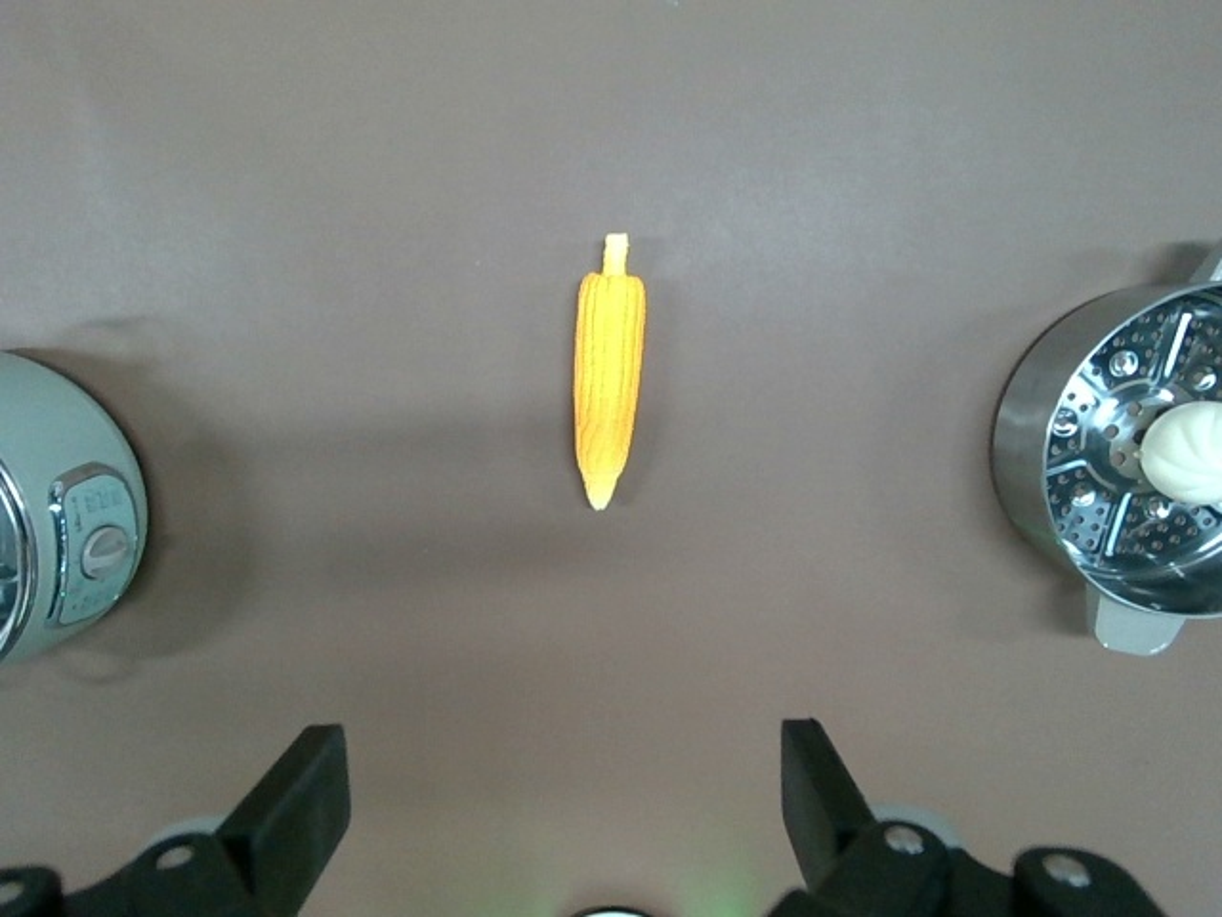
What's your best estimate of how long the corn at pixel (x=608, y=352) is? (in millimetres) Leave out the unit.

209

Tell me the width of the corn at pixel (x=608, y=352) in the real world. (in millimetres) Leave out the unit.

47

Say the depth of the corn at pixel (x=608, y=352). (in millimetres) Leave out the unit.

547

